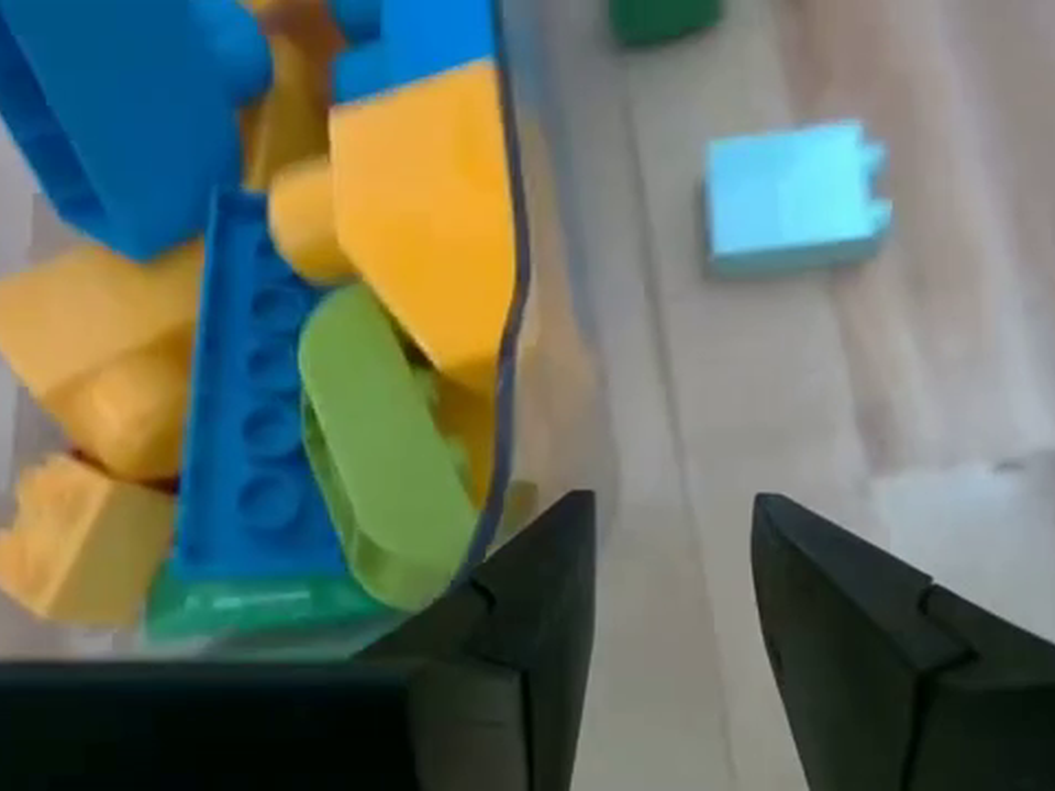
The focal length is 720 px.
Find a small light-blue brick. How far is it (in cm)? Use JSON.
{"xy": [796, 216], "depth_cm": 17.8}
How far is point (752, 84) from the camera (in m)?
0.205
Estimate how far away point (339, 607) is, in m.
0.162
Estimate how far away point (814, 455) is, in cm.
17.9
